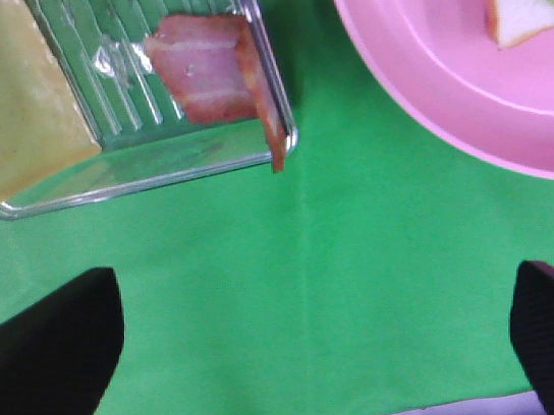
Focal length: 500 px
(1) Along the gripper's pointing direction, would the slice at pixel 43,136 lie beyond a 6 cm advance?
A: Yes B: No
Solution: A
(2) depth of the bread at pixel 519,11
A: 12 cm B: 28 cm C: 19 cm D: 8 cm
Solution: C
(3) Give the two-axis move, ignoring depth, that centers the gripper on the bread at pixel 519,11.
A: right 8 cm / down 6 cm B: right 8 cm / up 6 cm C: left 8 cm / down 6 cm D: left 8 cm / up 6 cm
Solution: B
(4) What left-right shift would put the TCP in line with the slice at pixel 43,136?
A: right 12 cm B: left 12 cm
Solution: B
